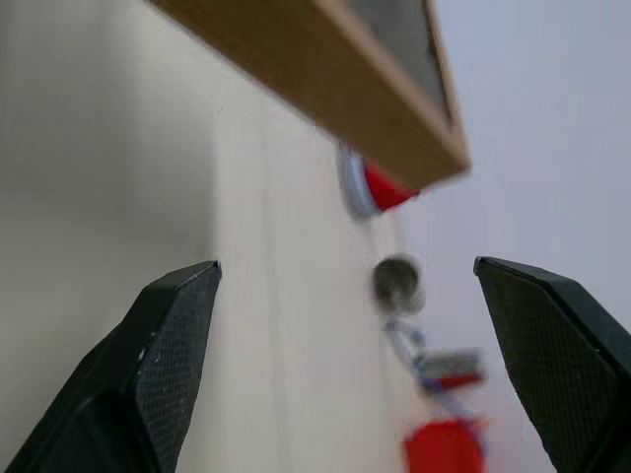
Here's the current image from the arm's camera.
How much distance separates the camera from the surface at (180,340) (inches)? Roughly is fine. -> 3 inches.
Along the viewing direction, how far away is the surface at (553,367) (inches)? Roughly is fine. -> 3 inches.
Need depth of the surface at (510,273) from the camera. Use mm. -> 86 millimetres.
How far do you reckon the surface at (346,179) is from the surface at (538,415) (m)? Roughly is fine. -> 0.42 metres.
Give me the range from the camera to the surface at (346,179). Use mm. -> 478 millimetres.
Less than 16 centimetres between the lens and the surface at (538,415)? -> Yes.
